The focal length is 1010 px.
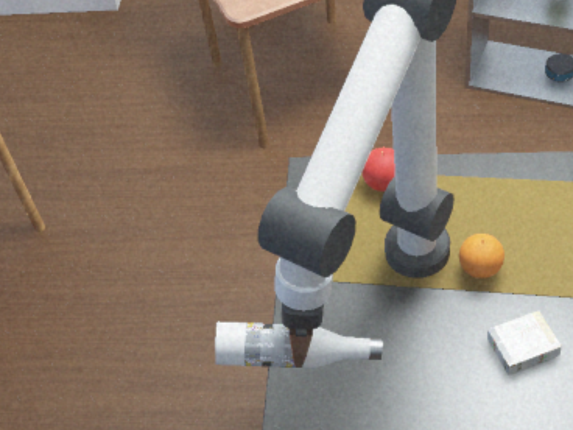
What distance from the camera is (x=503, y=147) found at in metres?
2.75

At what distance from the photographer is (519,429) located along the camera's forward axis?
1495 millimetres

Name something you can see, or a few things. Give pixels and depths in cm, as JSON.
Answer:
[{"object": "bottle", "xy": [279, 346], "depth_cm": 138.9}, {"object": "box", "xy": [523, 341], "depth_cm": 155.6}]

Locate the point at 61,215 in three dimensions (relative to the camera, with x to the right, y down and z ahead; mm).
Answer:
(-615, 2, 2769)

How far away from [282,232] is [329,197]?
0.07 meters

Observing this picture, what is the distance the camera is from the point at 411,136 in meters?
1.45

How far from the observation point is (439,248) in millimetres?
1674

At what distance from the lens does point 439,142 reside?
278.1 cm

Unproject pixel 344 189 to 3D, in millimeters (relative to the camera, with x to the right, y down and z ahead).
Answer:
(70, -31, 1225)

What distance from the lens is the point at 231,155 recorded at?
2.84 meters

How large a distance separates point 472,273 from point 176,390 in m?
0.98

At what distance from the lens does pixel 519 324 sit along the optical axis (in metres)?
1.58

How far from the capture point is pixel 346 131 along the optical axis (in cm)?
122.9

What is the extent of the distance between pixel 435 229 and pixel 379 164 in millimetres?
210
